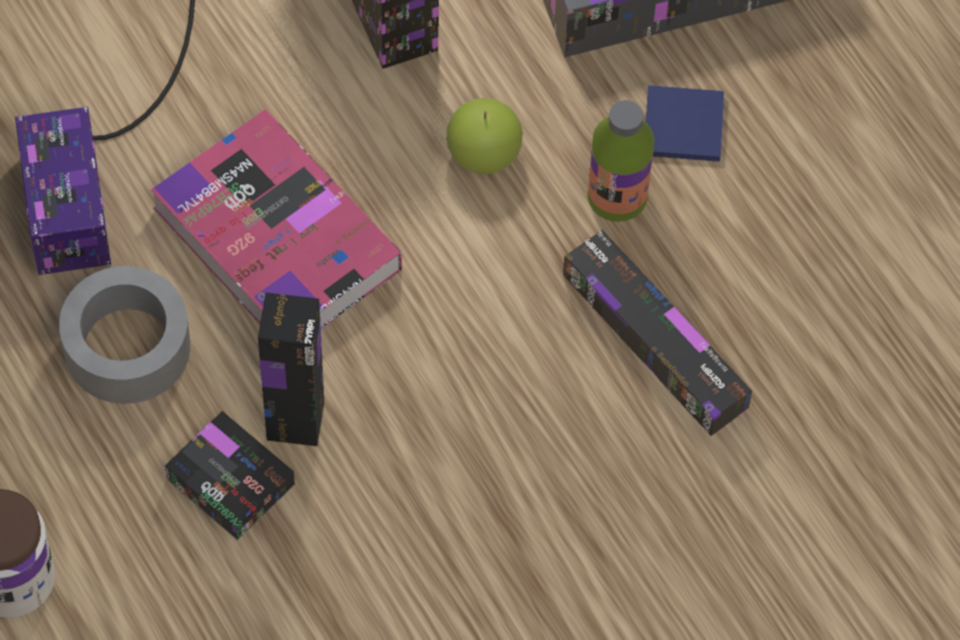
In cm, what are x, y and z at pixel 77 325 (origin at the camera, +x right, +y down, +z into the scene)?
(-35.4, 0.5, 302.7)

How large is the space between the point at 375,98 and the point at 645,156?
288 millimetres

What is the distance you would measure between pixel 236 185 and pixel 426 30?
235 millimetres

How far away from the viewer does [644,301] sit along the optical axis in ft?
10.039

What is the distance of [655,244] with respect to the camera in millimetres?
3129

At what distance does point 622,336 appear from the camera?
307.7cm

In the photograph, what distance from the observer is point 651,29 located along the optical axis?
10.572 ft

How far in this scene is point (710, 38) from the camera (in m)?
3.233

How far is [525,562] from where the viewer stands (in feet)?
9.783

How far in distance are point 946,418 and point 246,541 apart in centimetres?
62.8

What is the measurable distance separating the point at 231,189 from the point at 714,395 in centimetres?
47.6

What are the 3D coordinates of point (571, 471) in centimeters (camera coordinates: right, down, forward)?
(8.0, 13.3, 302.3)

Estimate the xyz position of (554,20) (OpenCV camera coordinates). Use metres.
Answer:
(0.070, -0.280, 3.218)

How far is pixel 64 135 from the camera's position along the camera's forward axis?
10.130 ft

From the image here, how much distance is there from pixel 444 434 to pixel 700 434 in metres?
0.226

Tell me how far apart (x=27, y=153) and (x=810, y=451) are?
745 mm

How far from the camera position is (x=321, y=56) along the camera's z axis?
126.61 inches

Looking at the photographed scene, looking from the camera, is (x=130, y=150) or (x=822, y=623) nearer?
(x=822, y=623)

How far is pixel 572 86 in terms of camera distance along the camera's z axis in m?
3.206
